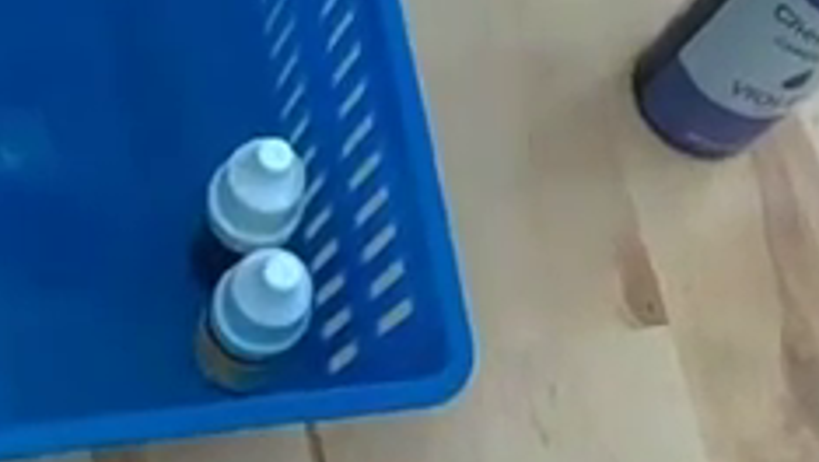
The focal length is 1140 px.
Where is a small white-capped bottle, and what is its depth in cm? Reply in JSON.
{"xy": [260, 295], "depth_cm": 19.2}
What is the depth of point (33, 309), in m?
0.23
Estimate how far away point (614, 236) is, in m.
0.26
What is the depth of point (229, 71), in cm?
24.9
